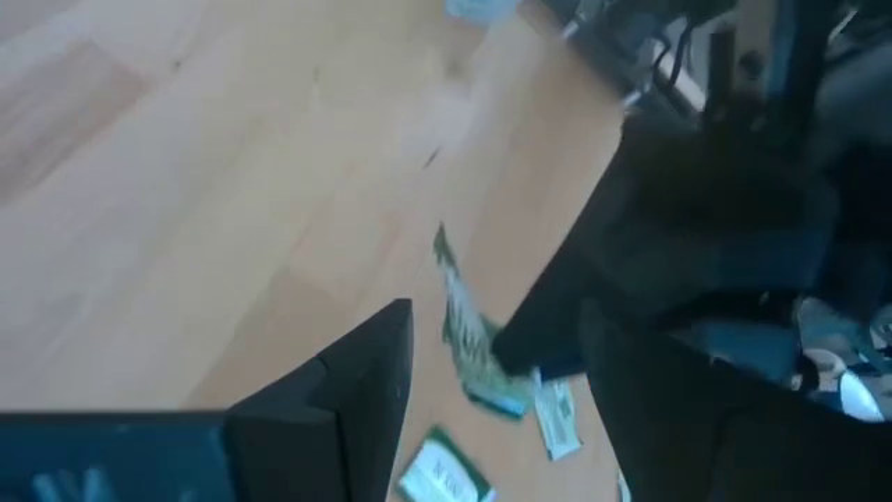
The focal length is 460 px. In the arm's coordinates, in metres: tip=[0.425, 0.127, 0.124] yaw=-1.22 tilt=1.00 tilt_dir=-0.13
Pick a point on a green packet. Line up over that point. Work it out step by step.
Green packet: pixel (441, 478)
Spot straight below the gripper: (298, 400)
Gap right in the picture: about 0.078 m
Gap up in the picture: about -0.031 m
Picture right, in the arm's axes = (cos(yaw), sin(yaw)) = (cos(-1.22), sin(-1.22)) = (0.344, -0.939)
Picture up, in the arm's axes = (-sin(yaw), cos(yaw)) = (0.939, 0.344)
Move = gap right * picture right + gap up * picture up = 0.078 * (0.344, -0.939) + (-0.031) * (0.939, 0.344) = (-0.002, -0.084) m
Target = tip + move = (0.425, 0.127) + (-0.002, -0.084) = (0.423, 0.043) m
Length of the move = sqrt((-0.002)^2 + (-0.084)^2) = 0.084 m
Lined up already (within 0.02 m)? 0.084 >= 0.02, so no
